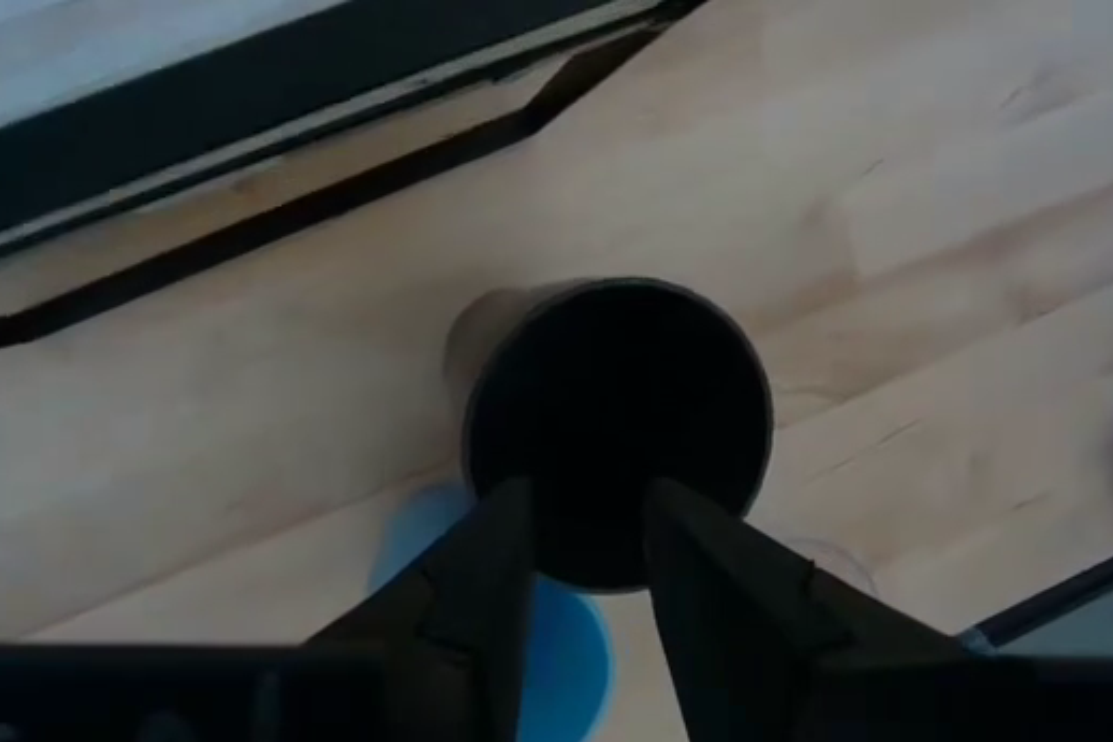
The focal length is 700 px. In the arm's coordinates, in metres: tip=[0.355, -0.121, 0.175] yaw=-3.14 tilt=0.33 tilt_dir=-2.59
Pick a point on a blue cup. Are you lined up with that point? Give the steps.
Blue cup: pixel (568, 687)
Going straight down, the gripper lands at: (430, 366)
Offset right in the picture ≈ 0.027 m
Offset up in the picture ≈ -0.088 m
Picture right, in the arm's axes = (cos(yaw), sin(yaw)) = (cos(-3.14), sin(-3.14)) = (-1.000, -0.002)
Picture up, in the arm's axes = (-sin(yaw), cos(yaw)) = (0.002, -1.000)
Move = offset right * picture right + offset up * picture up = 0.027 * (-1.000, -0.002) + (-0.088) * (0.002, -1.000) = (-0.027, 0.088) m
New position = tip + move = (0.355, -0.121) + (-0.027, 0.088) = (0.328, -0.033) m
Length of the move = sqrt((-0.027)^2 + 0.088^2) = 0.092 m
Lined up (within 0.02 m)? 0.092 >= 0.02, so no
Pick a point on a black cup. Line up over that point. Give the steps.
Black cup: pixel (615, 418)
Going straight down, the gripper lands at: (430, 366)
Offset right in the picture ≈ 0.050 m
Offset up in the picture ≈ -0.010 m
Picture right, in the arm's axes = (cos(yaw), sin(yaw)) = (cos(-3.14), sin(-3.14)) = (-1.000, -0.002)
Picture up, in the arm's axes = (-sin(yaw), cos(yaw)) = (0.002, -1.000)
Move = offset right * picture right + offset up * picture up = 0.050 * (-1.000, -0.002) + (-0.010) * (0.002, -1.000) = (-0.050, 0.010) m
New position = tip + move = (0.355, -0.121) + (-0.050, 0.010) = (0.305, -0.111) m
Length of the move = sqrt((-0.050)^2 + 0.010^2) = 0.051 m
Lined up already (within 0.02 m)? 0.051 >= 0.02, so no
